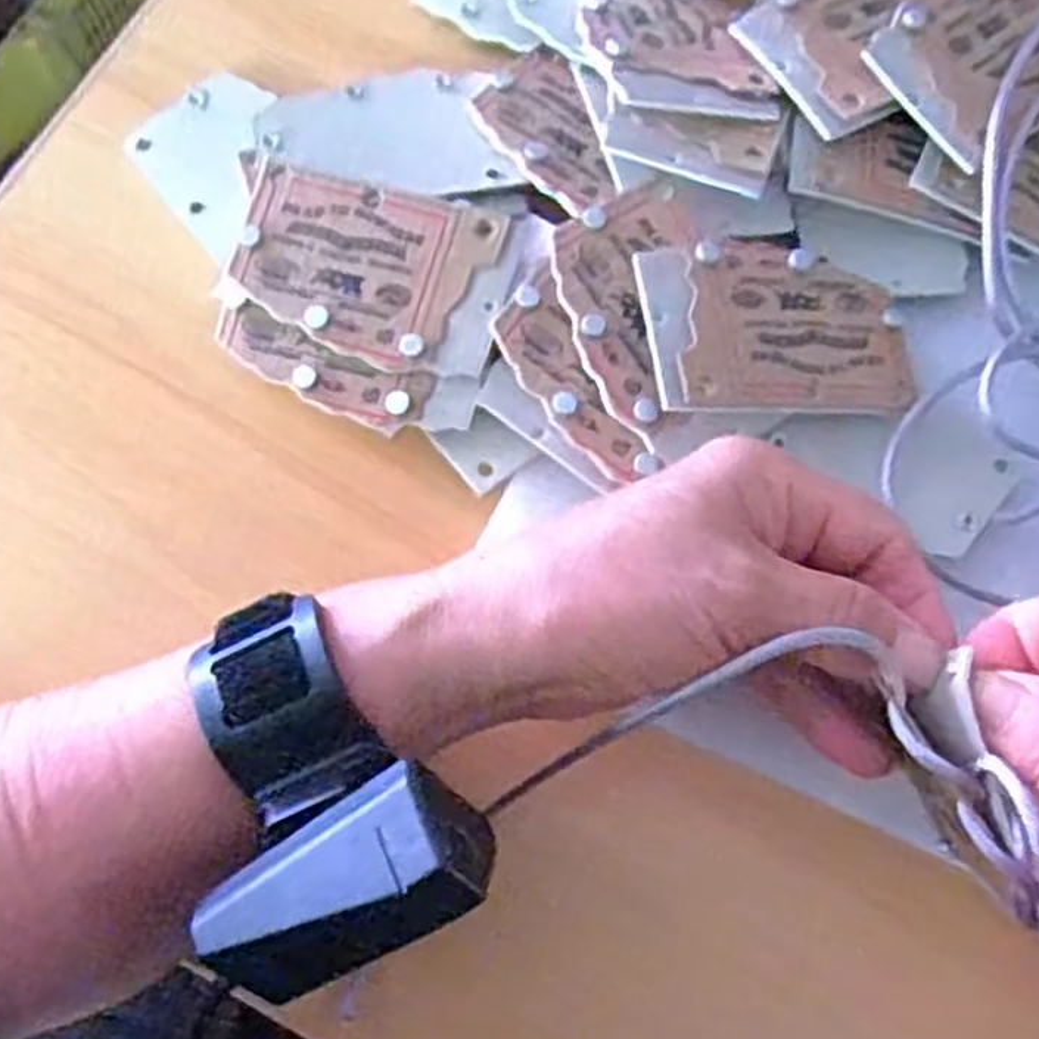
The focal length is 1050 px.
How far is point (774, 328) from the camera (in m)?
0.31
